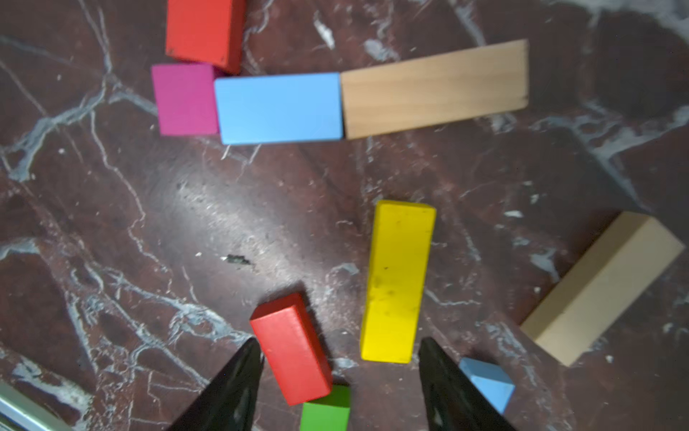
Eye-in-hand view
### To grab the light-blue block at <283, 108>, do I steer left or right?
left

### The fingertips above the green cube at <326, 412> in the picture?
yes

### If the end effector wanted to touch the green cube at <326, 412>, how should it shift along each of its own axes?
left by 0.9 cm, down by 8.8 cm and forward by 2.2 cm

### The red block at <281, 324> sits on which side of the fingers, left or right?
left

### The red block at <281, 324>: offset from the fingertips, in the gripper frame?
left by 3.5 cm, down by 3.1 cm and forward by 3.7 cm

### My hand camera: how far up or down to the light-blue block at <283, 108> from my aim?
up by 7.7 cm

